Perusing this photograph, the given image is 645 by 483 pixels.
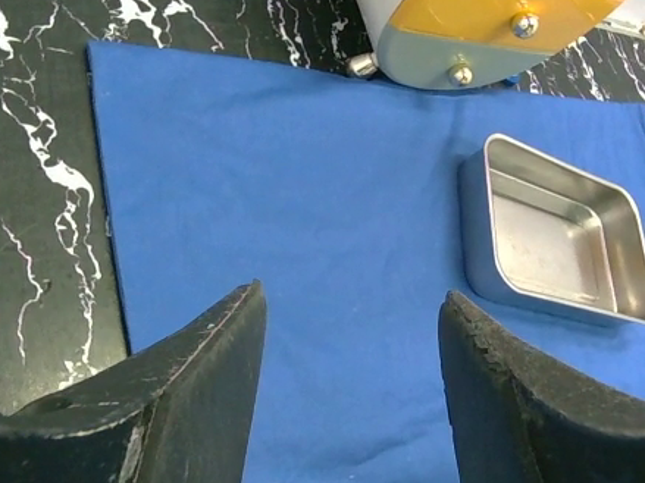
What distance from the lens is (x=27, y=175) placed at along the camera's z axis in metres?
0.36

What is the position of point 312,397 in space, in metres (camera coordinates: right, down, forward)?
(-0.006, 0.106, 0.395)

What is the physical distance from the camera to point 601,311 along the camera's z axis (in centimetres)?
52.8

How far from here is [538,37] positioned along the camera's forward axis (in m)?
0.50

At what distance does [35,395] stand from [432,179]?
36.1 cm

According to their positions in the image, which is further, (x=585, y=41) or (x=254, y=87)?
(x=585, y=41)

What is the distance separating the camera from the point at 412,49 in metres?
0.47

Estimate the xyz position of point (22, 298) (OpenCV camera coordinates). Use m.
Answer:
(-0.169, 0.032, 0.334)

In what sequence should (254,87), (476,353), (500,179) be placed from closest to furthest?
(476,353), (254,87), (500,179)

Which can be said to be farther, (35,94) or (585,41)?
(585,41)

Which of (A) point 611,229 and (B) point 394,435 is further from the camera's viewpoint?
(A) point 611,229

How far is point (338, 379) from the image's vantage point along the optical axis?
16.15 inches

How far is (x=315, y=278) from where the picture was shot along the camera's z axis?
0.43 meters

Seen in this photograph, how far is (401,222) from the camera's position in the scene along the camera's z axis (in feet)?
1.62

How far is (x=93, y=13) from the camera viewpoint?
0.42 meters

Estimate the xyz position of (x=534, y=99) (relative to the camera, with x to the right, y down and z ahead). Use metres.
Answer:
(0.252, -0.170, 0.668)

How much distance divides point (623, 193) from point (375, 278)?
340 millimetres

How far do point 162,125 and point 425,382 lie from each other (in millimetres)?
274

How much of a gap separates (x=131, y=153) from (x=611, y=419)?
1.224ft

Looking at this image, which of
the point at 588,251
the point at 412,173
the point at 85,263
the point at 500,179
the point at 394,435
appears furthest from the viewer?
the point at 588,251

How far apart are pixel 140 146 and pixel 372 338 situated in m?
0.22

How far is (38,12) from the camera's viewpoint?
1.307 ft

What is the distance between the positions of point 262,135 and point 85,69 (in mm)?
131
